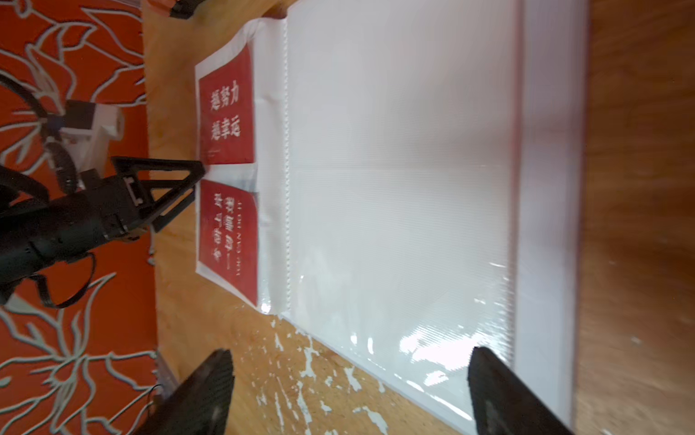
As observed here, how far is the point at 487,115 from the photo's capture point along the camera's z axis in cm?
13.4

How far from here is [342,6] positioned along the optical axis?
19.4 centimetres

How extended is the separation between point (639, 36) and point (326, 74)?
0.547ft

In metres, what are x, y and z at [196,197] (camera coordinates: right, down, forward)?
(-0.214, -0.028, 0.436)

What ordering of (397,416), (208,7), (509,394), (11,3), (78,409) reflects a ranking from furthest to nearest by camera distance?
(78,409) > (11,3) > (208,7) > (397,416) > (509,394)

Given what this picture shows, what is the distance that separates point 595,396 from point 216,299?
0.42m

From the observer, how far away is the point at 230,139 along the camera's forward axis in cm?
34.3

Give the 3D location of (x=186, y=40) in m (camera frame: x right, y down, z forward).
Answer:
(-0.247, -0.253, 0.453)

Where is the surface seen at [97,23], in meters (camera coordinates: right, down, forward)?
(-0.513, -0.373, 0.609)

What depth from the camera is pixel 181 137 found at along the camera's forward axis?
501 mm

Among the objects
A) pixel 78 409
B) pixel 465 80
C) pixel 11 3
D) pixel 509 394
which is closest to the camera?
pixel 509 394

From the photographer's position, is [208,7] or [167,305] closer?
[208,7]

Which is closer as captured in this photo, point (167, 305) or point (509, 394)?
point (509, 394)

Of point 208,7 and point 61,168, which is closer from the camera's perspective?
point 61,168

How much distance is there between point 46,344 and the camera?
0.61m

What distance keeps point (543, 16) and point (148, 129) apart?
78.3 centimetres

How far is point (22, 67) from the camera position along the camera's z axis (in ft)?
1.81

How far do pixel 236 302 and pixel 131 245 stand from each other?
45.2 cm

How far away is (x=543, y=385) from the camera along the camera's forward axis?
0.434 feet

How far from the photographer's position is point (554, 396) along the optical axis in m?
0.13

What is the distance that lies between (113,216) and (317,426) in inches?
10.28

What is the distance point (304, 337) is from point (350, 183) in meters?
0.14

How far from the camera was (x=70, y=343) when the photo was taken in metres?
0.63
